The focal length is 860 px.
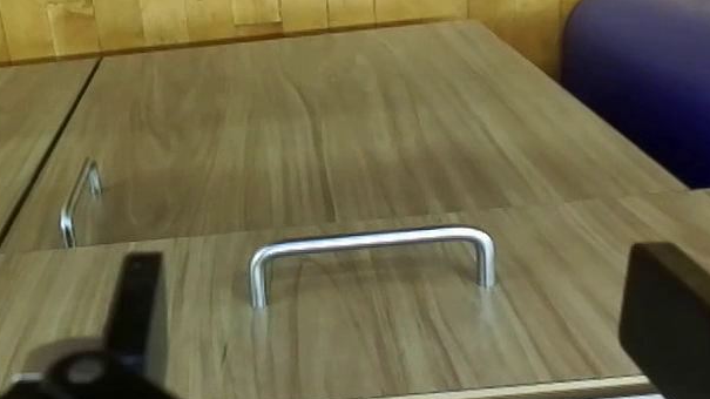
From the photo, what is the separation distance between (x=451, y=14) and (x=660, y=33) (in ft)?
0.89

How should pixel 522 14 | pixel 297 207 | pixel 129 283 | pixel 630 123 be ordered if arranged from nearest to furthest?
pixel 129 283
pixel 297 207
pixel 630 123
pixel 522 14

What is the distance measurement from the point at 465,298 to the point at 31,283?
212 mm

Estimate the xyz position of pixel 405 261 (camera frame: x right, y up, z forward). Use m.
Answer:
(0.023, -0.030, 0.430)

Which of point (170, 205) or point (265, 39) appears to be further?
point (265, 39)

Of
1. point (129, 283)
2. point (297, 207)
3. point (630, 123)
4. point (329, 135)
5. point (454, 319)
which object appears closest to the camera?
point (129, 283)

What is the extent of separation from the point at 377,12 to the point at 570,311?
2.361 ft

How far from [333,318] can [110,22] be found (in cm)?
73.6

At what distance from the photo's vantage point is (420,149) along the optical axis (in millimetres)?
661

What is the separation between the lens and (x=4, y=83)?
2.905 feet

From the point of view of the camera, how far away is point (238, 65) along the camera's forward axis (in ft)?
2.94

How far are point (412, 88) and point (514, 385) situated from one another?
0.49 m

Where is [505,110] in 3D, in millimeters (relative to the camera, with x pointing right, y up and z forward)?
(119, 72, 725)

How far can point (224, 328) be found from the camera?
0.38m

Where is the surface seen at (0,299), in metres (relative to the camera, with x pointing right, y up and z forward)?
(-0.175, -0.050, 0.405)

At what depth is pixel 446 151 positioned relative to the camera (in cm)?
65.2

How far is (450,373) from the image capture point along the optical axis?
0.35 meters

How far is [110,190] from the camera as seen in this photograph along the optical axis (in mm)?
616

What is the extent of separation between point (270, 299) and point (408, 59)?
531 millimetres

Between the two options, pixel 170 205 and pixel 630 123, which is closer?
pixel 170 205

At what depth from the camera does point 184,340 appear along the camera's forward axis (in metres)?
0.37

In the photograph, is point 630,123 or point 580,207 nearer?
point 580,207

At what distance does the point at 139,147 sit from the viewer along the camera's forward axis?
690 mm
